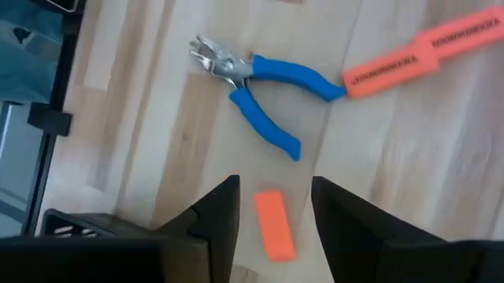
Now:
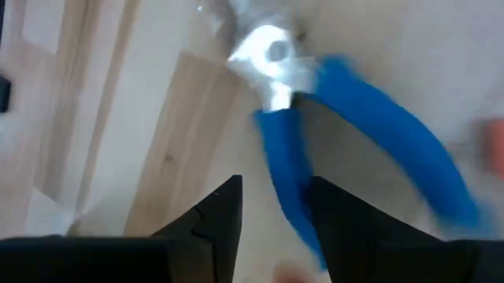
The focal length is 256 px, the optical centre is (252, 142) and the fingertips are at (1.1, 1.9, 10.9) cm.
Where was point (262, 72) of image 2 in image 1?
[227, 72]
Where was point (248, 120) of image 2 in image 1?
[229, 101]
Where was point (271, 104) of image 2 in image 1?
[237, 84]
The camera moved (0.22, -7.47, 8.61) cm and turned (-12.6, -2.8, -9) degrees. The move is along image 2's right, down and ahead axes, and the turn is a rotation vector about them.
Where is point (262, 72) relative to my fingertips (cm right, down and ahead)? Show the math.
In image 1: (227, 72)
Lens distortion: small
With the camera's turn undone = (227, 72) rotated by (12.6, 2.8, 9) degrees = (255, 5)
Shift in y = 5 − 72 = -67 px
Pixels from centre = 5 − 142 = -137 px
Depth = (focal length × move down − pixels from centre × move ahead) / shift = (256 × (-7.47) − (-137) × 8.61) / (-67) = (-1912.32 − (-1179.57)) / (-67) = -732.75 / (-67) = 10.9 cm
Right of the camera = (x − centre x) × depth / focal length = (262 − 252) × 10.9 / 256 = 0.4 cm
Down from the camera = (y − centre y) × depth / focal length = (72 − 142) × 10.9 / 256 = -3.0 cm
From the fingertips = (right, down, depth) − fingertips = (0.4, -3.0, 10.9) − (1.1, 1.9, 10.9) = (-0.7, -4.9, 0.0) cm
If I closed now, would that point be between the fingertips? no
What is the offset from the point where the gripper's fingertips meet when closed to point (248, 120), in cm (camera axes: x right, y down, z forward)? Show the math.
In image 1: (229, 101)
Lens distortion: small
With the camera's turn undone = (229, 101) rotated by (12.6, 2.8, 9) degrees = (252, 38)
Shift in y = 38 − 120 = -82 px
Pixels from centre = 38 − 142 = -104 px
Depth = (focal length × move down − pixels from centre × move ahead) / shift = (256 × (-7.47) − (-104) × 8.61) / (-82) = (-1912.32 − (-895.44)) / (-82) = -1016.88 / (-82) = 12.4 cm
Right of the camera = (x − centre x) × depth / focal length = (248 − 252) × 12.4 / 256 = -0.2 cm
Down from the camera = (y − centre y) × depth / focal length = (120 − 142) × 12.4 / 256 = -1.1 cm
From the fingertips = (right, down, depth) − fingertips = (-0.2, -1.1, 12.4) − (1.1, 1.9, 10.9) = (-1.3, -3.0, 1.5) cm
If I closed now, would that point be between the fingertips? no
